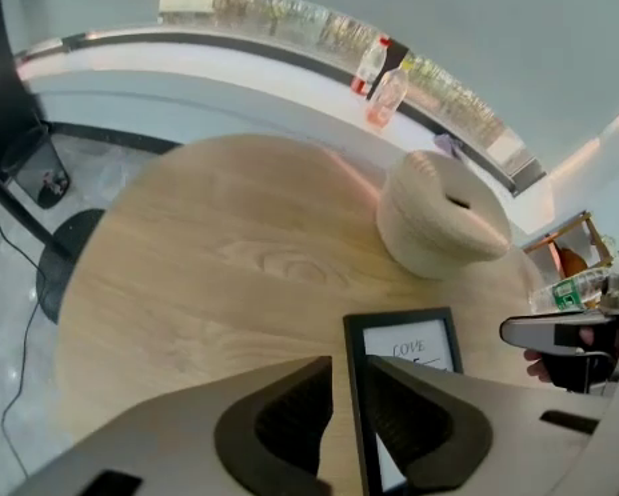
Work out how far the spot at pixel <499, 307> is from the spot at pixel <306, 243>. I need it in meters. Reply in plain English. -> Straight-line distance, the spot at pixel <499, 307> to the spot at pixel <306, 243>: 0.380 m.
Tell me the distance between the camera and the spot at pixel <527, 294>. I need it in meters. Reply in plain English. -> The range from the camera to the spot at pixel <527, 294> is 0.318 m.
Depth estimate for the spot at pixel <256, 336>, please. I need it in meters. Reply in plain English. -> Judging by eye, the spot at pixel <256, 336> is 0.174 m from the camera.
From where this photo was taken, how far away is the spot at pixel <322, 98>? I need it in meters. Reply in plain English. -> From where the picture was taken, the spot at pixel <322, 98> is about 0.576 m away.
Estimate the true distance between the spot at pixel <322, 98> and the spot at pixel <527, 294>. I need it in meters. Reply in plain English. -> In the real scene, the spot at pixel <322, 98> and the spot at pixel <527, 294> are separated by 0.833 m, point to point.
